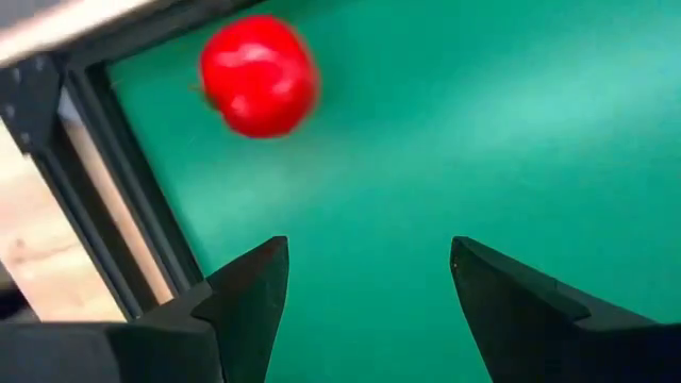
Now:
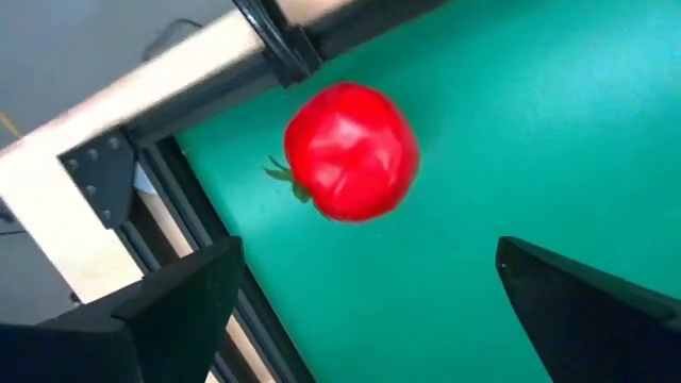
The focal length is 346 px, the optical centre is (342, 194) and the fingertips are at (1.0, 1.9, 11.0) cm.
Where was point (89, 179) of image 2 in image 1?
[10, 100]
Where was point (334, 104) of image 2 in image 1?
[243, 29]
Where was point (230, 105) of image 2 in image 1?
[157, 36]
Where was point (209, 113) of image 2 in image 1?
[137, 43]
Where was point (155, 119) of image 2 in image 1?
[85, 45]
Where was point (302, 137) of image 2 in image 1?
[214, 54]
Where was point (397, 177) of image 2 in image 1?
[296, 96]
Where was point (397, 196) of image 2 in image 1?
[297, 116]
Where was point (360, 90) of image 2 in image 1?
[268, 21]
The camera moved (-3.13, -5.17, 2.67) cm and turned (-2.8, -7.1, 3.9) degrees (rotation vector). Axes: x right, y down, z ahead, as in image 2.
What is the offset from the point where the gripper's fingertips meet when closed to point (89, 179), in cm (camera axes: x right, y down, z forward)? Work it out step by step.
Match in image 1: (10, 100)
Lens distortion: small
With the camera's turn undone = (10, 100) rotated by (2.8, 7.1, -3.9) degrees = (75, 112)
Disparity in y = 112 − 179 = -67 px
Pixels from centre = 112 − 194 = -82 px
Depth = (focal length × move down − pixels from centre × move ahead) ÷ disparity = (346 × (-5.17) − (-82) × 2.67) ÷ (-67) = (-1788.82 − (-218.94)) ÷ (-67) = -1569.88 ÷ (-67) = 23.4 cm
Right of the camera ≈ -17.3 cm
Down from the camera ≈ -1.0 cm
Offset = (right, down, depth) − fingertips = (-17.3, -1.0, 23.4) − (1.0, 1.9, 11.0) = (-18.3, -2.9, 12.4) cm
Is that point where the fingertips would close? no
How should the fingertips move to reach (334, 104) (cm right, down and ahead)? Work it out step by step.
Match in image 1: (243, 29)
Lens distortion: small
With the camera's turn undone = (243, 29) rotated by (2.8, 7.1, -3.9) degrees = (275, 19)
Disparity in y = 19 − 104 = -85 px
Pixels from centre = 19 − 194 = -175 px
Depth = (focal length × move down − pixels from centre × move ahead) ÷ disparity = (346 × (-5.17) − (-175) × 2.67) ÷ (-85) = (-1788.82 − (-467.25)) ÷ (-85) = -1321.57 ÷ (-85) = 15.5 cm
Right of the camera = (x − centre x) × depth ÷ focal length = (334 − 342) × 15.5 ÷ 346 = -0.4 cm
Down from the camera = (y − centre y) × depth ÷ focal length = (104 − 194) × 15.5 ÷ 346 = -4.0 cm
Offset = (right, down, depth) − fingertips = (-0.4, -4.0, 15.5) − (1.0, 1.9, 11.0) = (-1.4, -5.9, 4.5) cm
Is that point where the fingertips would close? no
